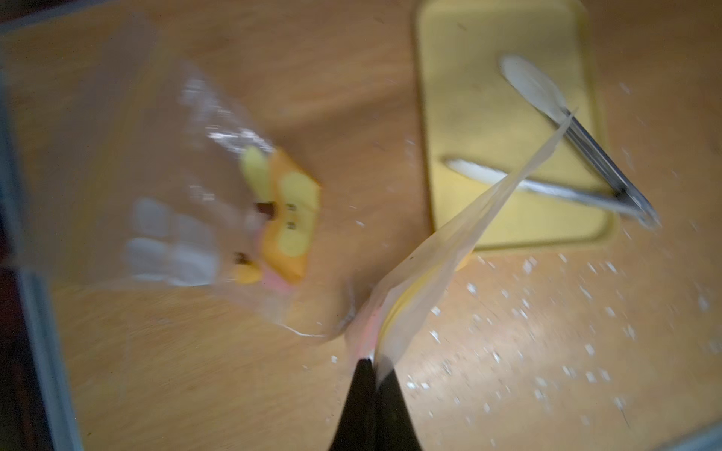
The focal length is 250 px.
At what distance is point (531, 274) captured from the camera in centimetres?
30.5

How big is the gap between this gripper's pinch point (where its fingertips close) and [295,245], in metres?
0.200

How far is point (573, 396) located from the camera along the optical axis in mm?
293

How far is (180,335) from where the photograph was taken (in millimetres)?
283

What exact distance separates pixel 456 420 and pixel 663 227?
343 mm

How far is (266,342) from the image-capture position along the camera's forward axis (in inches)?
11.28

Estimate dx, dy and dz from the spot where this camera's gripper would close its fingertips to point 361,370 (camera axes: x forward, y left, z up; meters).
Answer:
(-0.010, 0.002, 0.005)

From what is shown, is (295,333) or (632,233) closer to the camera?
(295,333)

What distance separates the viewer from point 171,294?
0.943ft

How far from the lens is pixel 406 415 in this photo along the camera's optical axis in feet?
0.230

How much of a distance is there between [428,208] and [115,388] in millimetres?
398

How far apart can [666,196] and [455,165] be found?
281 mm

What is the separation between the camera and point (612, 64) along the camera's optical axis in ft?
1.109

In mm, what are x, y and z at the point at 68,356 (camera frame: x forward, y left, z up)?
(277, 330, -132)

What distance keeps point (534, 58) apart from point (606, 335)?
1.109 ft

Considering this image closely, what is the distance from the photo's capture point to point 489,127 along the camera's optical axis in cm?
32.0

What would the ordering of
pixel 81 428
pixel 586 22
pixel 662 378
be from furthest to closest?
1. pixel 586 22
2. pixel 662 378
3. pixel 81 428

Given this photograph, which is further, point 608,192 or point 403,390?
point 608,192

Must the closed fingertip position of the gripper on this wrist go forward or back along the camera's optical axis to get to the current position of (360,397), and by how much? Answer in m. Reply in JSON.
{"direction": "back", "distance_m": 0.021}

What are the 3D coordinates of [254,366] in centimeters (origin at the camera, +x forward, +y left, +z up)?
(28.3, 12.7, -14.6)

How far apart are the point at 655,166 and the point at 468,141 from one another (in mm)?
248

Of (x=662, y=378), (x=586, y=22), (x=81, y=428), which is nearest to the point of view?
(x=81, y=428)

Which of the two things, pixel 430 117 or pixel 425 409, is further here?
pixel 430 117

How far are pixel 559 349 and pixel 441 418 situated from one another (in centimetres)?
15.9

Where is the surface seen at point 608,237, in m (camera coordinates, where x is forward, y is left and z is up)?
(0.314, -0.299, -0.011)

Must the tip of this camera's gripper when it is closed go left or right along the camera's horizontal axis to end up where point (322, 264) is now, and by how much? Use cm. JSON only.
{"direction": "left", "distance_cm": 5.4}
